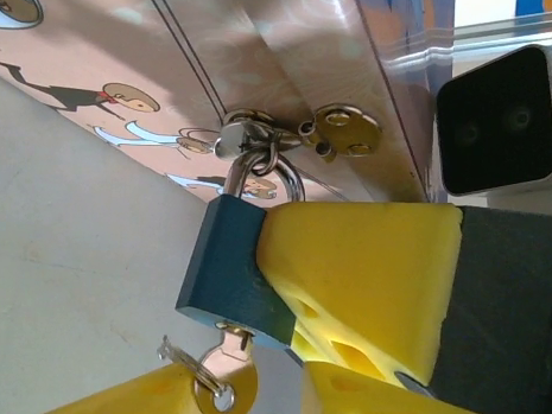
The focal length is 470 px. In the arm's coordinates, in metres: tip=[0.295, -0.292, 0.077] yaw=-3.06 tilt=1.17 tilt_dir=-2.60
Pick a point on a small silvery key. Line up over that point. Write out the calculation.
Small silvery key: at (217, 384)
Spot straight below the gripper: (249, 384)
Gap right in the image ~ -0.008 m
Gap up in the image ~ 0.002 m
Image right, in the arm's axes = (cos(yaw), sin(yaw)) = (cos(-3.06), sin(-3.06)) = (-0.997, -0.082)
Image up, in the arm's axes = (-sin(yaw), cos(yaw)) = (0.082, -0.997)
Move = gap right * image right + gap up * image up = -0.008 * (-0.997, -0.082) + 0.002 * (0.082, -0.997) = (0.008, -0.001) m
Goal = tip + move = (0.295, -0.292) + (0.008, -0.001) = (0.303, -0.293) m
Length of the move = sqrt(0.008**2 + (-0.001)**2) = 0.008 m
Lined up before moving (within 0.02 m)? 0.008 < 0.02, so yes
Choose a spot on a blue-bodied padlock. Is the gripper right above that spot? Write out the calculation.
Blue-bodied padlock: at (226, 272)
Spot straight below the gripper: (249, 384)
Gap right in the image ~ -0.005 m
Gap up in the image ~ 0.023 m
Image right, in the arm's axes = (cos(yaw), sin(yaw)) = (cos(-3.06), sin(-3.06)) = (-0.997, -0.082)
Image up, in the arm's axes = (-sin(yaw), cos(yaw)) = (0.082, -0.997)
Move = gap right * image right + gap up * image up = -0.005 * (-0.997, -0.082) + 0.023 * (0.082, -0.997) = (0.007, -0.023) m
Goal = tip + move = (0.295, -0.292) + (0.007, -0.023) = (0.302, -0.315) m
Length of the move = sqrt(0.007**2 + (-0.023)**2) = 0.024 m
Lined up (within 0.02 m)? 0.024 >= 0.02, so no
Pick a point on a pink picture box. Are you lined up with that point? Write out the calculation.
Pink picture box: at (255, 34)
Spot straight below the gripper: (249, 384)
Gap right in the image ~ -0.017 m
Gap up in the image ~ 0.063 m
Image right, in the arm's axes = (cos(yaw), sin(yaw)) = (cos(-3.06), sin(-3.06)) = (-0.997, -0.082)
Image up, in the arm's axes = (-sin(yaw), cos(yaw)) = (0.082, -0.997)
Move = gap right * image right + gap up * image up = -0.017 * (-0.997, -0.082) + 0.063 * (0.082, -0.997) = (0.022, -0.061) m
Goal = tip + move = (0.295, -0.292) + (0.022, -0.061) = (0.317, -0.353) m
Length of the move = sqrt(0.022**2 + (-0.061)**2) = 0.065 m
Lined up (within 0.02 m)? 0.065 >= 0.02, so no
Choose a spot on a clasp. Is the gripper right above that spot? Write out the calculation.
Clasp: at (338, 132)
Spot straight below the gripper: (249, 384)
Gap right in the image ~ 0.012 m
Gap up in the image ~ 0.050 m
Image right, in the arm's axes = (cos(yaw), sin(yaw)) = (cos(-3.06), sin(-3.06)) = (-0.997, -0.082)
Image up, in the arm's axes = (-sin(yaw), cos(yaw)) = (0.082, -0.997)
Move = gap right * image right + gap up * image up = 0.012 * (-0.997, -0.082) + 0.050 * (0.082, -0.997) = (-0.008, -0.051) m
Goal = tip + move = (0.295, -0.292) + (-0.008, -0.051) = (0.287, -0.343) m
Length of the move = sqrt((-0.008)**2 + (-0.051)**2) = 0.052 m
Lined up (within 0.02 m)? 0.052 >= 0.02, so no
